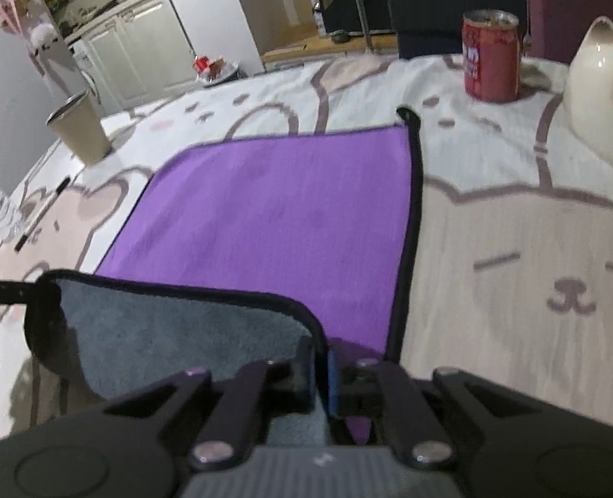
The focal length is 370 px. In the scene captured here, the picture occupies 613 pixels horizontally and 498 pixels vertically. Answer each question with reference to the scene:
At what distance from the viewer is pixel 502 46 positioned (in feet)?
0.913

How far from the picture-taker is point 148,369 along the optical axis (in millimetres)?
183

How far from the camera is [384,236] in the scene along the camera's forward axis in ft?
0.840

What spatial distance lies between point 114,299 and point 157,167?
0.262m

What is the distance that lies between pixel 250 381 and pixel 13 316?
0.424 m

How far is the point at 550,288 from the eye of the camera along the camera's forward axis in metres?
0.197

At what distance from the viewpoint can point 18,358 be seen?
0.948ft

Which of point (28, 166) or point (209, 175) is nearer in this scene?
point (209, 175)

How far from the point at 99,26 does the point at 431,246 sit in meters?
2.754

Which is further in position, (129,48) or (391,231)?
(129,48)

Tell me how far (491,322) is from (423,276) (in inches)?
2.14

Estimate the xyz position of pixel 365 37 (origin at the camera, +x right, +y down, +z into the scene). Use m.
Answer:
(0.275, -1.039, 1.576)

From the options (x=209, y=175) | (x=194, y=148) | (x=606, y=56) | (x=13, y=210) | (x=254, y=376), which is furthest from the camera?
(x=13, y=210)

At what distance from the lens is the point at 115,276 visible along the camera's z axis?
308mm

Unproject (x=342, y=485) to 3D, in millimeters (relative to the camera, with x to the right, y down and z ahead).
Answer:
(5, 36, 48)

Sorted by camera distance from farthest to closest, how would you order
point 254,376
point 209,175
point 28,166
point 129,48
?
point 129,48, point 28,166, point 209,175, point 254,376

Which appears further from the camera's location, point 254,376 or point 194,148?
point 194,148

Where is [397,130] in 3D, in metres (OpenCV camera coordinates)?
(0.084, -0.112, 0.327)

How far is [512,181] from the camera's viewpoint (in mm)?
258

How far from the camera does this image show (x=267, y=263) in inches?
10.58

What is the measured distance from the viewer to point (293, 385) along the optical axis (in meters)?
0.095

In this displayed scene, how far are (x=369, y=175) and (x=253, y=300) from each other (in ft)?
0.572

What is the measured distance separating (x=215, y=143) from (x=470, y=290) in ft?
1.029
